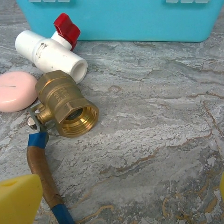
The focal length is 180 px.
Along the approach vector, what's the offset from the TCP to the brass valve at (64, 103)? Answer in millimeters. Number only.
67

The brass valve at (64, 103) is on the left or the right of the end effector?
left

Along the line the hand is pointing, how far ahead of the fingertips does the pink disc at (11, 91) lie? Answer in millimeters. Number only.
99

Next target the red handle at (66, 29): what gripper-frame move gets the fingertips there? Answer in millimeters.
67 left, then 69 up, then 144 forward

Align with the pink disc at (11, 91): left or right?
left

